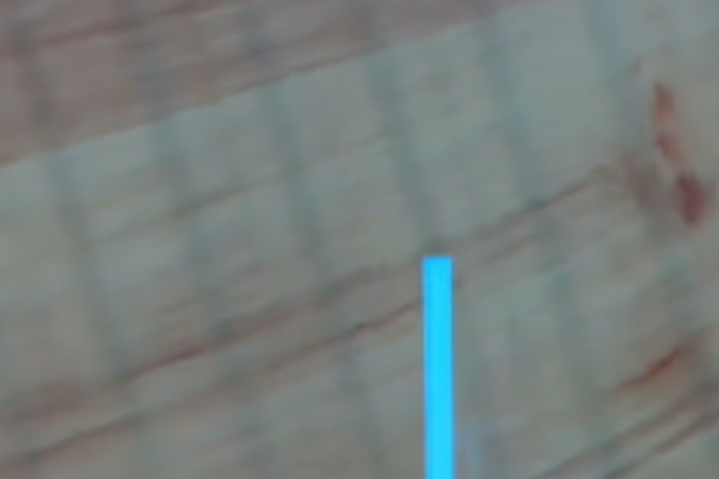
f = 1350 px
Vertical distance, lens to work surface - 48 cm
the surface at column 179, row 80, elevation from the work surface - 0 cm
